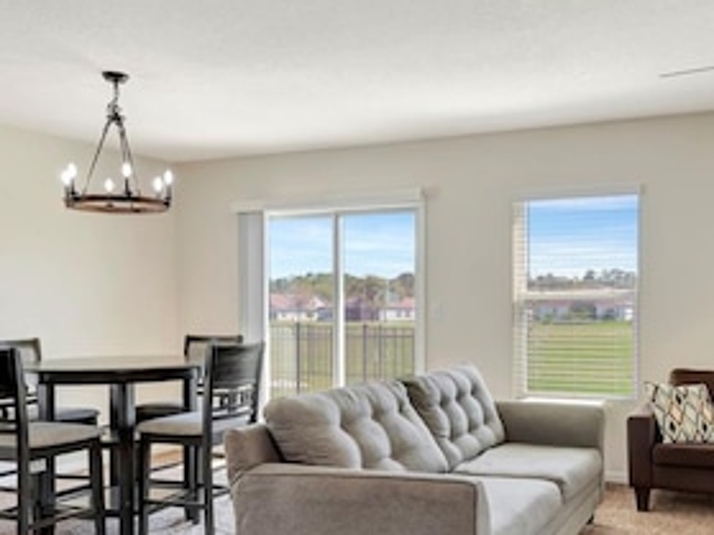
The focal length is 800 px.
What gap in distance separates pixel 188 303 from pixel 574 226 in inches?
136

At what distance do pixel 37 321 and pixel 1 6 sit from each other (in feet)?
9.54

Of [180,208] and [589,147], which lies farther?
[180,208]

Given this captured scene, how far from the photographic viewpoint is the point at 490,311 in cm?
582

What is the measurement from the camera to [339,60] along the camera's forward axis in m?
4.33

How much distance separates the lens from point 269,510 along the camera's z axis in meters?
2.83

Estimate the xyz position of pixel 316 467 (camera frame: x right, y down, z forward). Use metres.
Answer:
(-0.13, 0.72, 2.92)

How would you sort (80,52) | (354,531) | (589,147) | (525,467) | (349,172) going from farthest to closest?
(349,172), (589,147), (80,52), (525,467), (354,531)

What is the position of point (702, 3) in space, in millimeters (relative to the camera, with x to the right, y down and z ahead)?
(1486, -1134, 3320)

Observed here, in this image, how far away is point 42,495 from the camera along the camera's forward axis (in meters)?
4.50

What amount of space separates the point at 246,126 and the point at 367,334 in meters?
1.82

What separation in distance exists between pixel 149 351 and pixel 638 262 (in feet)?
13.4

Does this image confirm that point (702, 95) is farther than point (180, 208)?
No

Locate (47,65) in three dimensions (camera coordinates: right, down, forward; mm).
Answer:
(-1572, -1044, 4605)

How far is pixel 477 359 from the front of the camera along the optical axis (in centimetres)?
586

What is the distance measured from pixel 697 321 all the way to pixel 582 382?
3.00 feet

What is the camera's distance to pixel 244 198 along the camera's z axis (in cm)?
701

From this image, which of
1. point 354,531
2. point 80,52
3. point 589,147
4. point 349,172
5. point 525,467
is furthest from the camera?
point 349,172

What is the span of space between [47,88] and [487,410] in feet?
10.3

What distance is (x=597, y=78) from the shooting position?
4446mm

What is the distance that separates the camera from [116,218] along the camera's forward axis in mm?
6736

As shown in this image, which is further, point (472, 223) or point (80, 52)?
point (472, 223)

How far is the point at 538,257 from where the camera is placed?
570 cm
